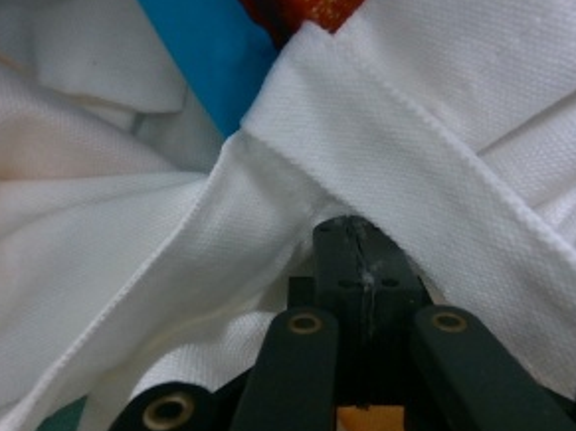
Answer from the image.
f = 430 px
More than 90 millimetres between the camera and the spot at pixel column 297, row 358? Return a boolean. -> False
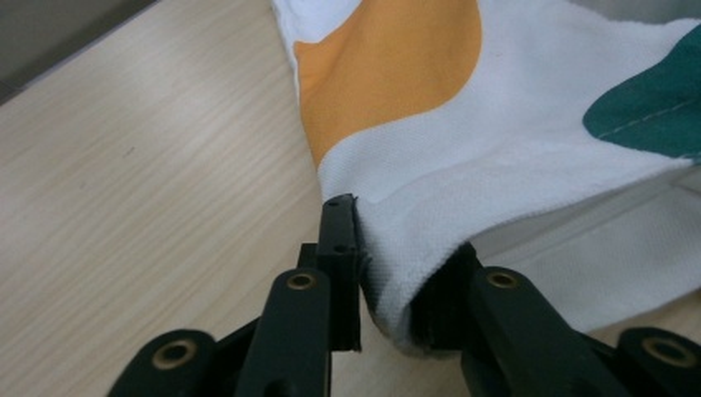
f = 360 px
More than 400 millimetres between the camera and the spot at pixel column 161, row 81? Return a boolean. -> False
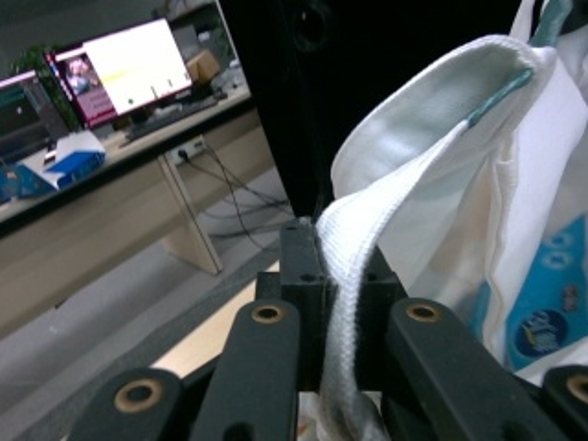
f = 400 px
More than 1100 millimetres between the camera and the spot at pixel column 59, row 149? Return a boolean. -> True
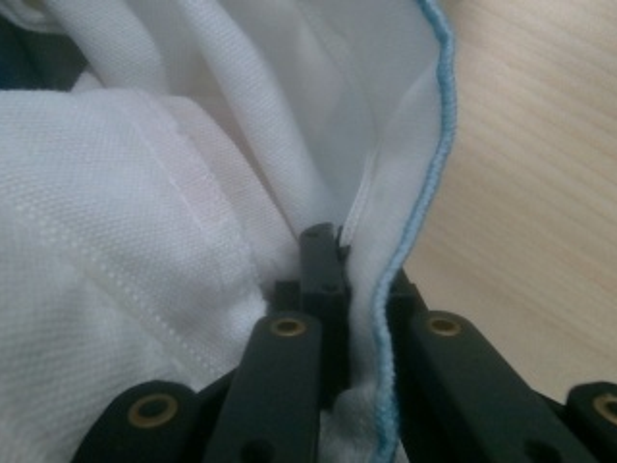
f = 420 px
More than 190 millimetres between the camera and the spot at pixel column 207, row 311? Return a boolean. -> False
